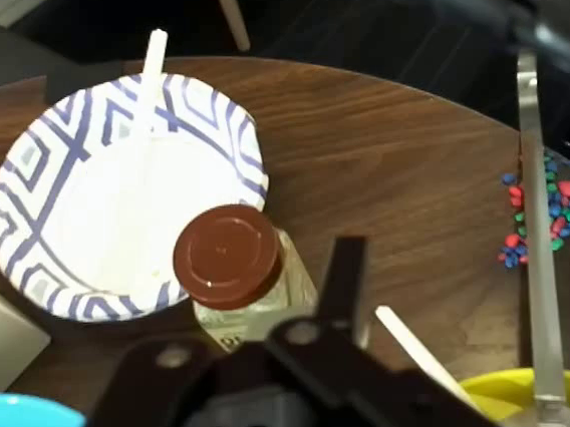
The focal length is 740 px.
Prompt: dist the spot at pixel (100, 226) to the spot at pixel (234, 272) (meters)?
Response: 0.165 meters or so.

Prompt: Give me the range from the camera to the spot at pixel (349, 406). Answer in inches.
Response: 3.7 inches from the camera.

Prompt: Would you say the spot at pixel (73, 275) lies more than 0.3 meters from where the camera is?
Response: yes

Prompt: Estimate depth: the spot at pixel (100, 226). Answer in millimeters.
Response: 448 millimeters, roughly.

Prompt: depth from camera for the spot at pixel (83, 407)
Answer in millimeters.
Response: 415 millimeters.

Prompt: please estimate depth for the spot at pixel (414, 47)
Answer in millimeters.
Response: Roughly 1658 millimeters.

